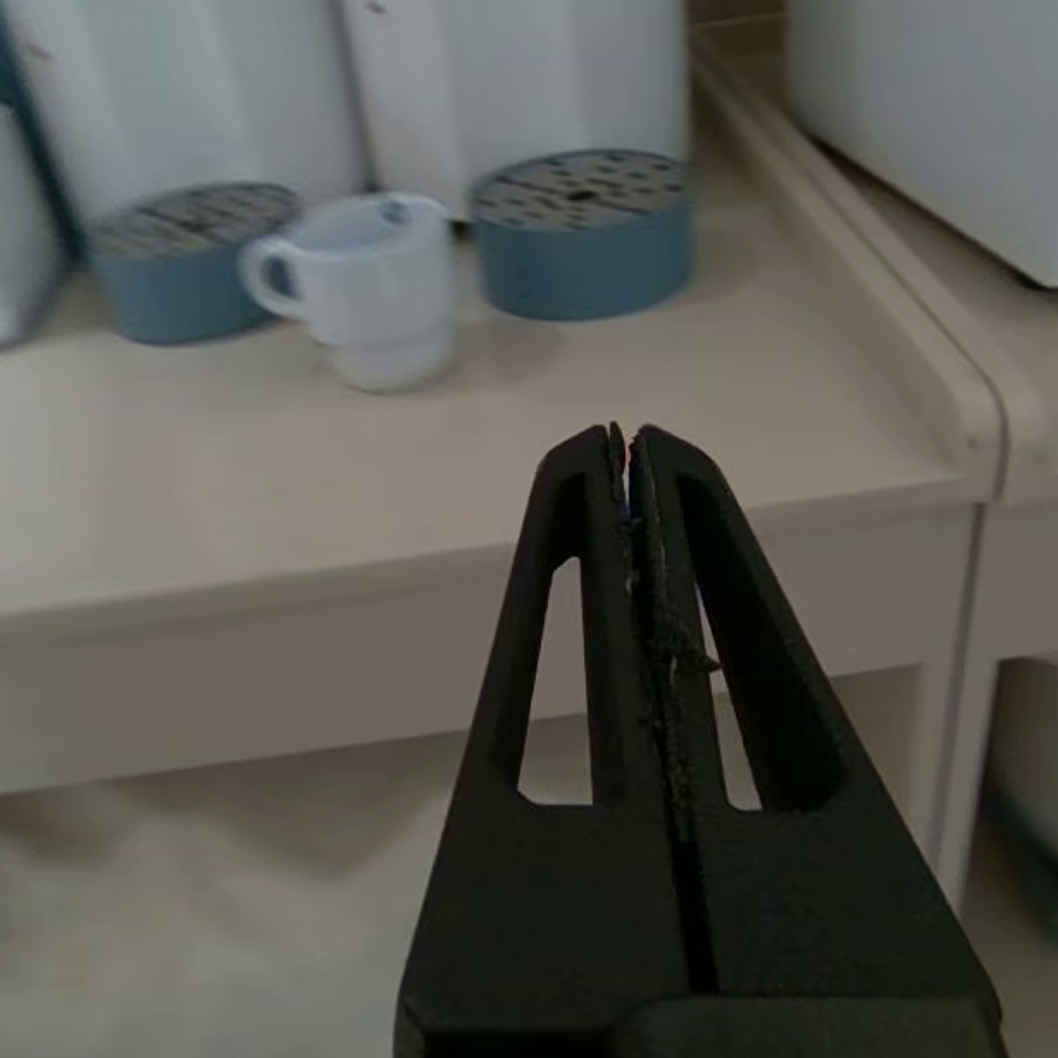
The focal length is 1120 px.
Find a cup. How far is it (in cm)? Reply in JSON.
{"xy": [347, 276], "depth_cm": 49.7}
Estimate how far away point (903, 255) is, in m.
0.523
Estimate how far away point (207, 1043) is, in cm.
73.9
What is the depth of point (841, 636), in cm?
47.3
